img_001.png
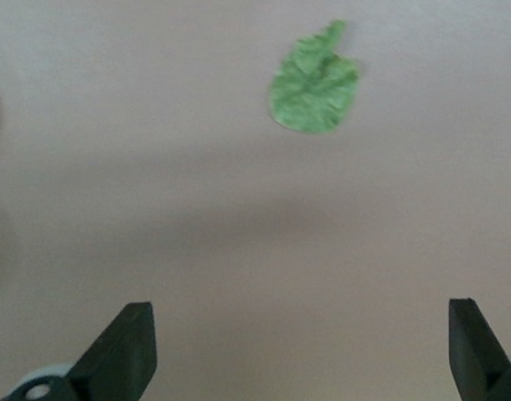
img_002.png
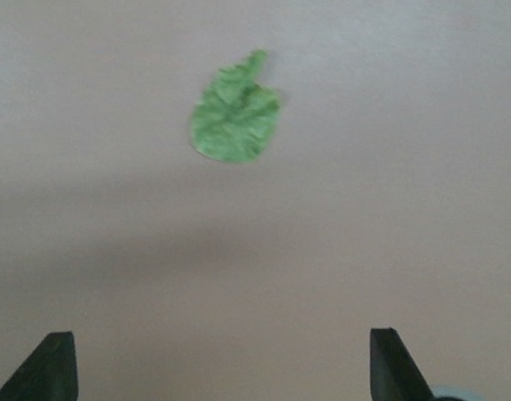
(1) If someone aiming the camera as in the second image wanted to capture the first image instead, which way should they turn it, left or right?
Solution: Left
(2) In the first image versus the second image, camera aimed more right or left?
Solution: Left
